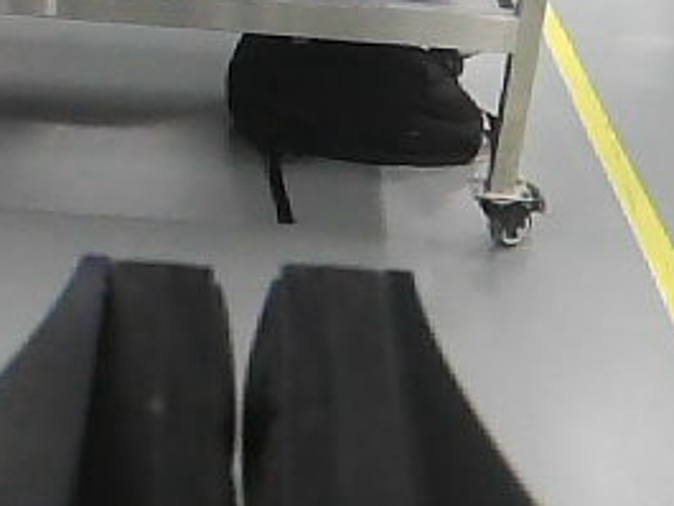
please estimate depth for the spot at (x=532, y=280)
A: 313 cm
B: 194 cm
B: 194 cm
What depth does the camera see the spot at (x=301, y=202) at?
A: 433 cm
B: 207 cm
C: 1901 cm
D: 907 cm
B: 207 cm
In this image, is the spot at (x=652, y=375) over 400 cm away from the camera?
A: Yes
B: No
B: No
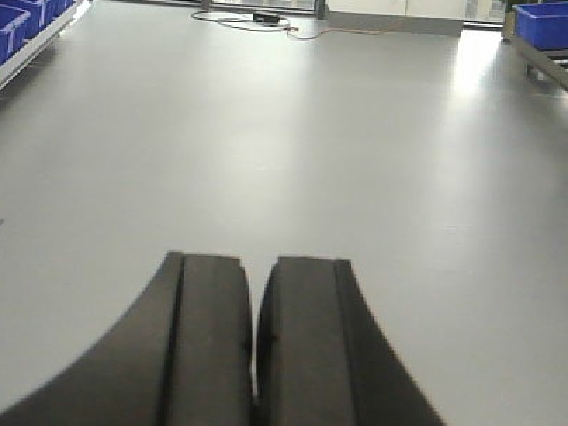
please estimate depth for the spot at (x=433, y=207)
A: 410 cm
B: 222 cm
B: 222 cm
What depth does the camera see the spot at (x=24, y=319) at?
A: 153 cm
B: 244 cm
A: 153 cm
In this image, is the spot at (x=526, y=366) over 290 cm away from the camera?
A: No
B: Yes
A: No
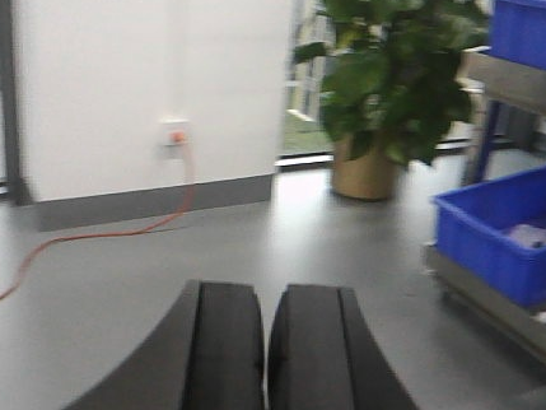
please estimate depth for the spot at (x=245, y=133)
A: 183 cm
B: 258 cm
B: 258 cm
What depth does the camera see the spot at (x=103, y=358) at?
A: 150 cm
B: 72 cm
A: 150 cm
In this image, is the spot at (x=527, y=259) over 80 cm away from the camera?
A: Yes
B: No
A: Yes
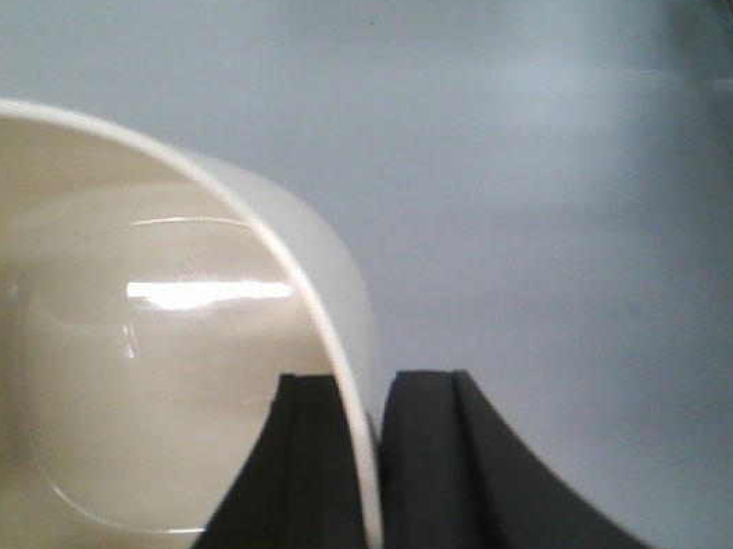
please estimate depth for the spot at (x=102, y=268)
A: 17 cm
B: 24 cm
A: 17 cm
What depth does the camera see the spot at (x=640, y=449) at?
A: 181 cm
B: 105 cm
B: 105 cm
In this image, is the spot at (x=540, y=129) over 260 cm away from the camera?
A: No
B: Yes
A: No
